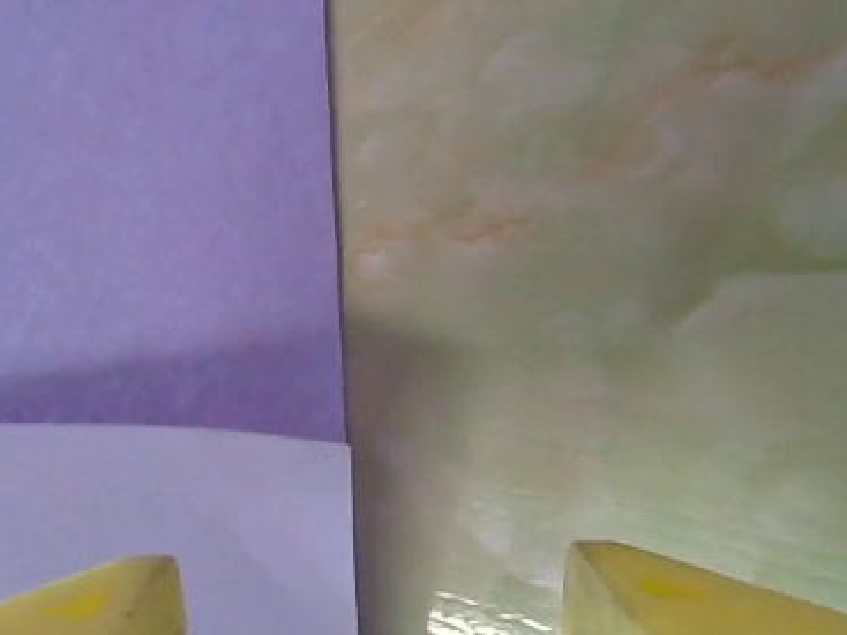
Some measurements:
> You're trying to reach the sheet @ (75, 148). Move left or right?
left
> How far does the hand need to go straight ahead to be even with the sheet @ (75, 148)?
8 cm
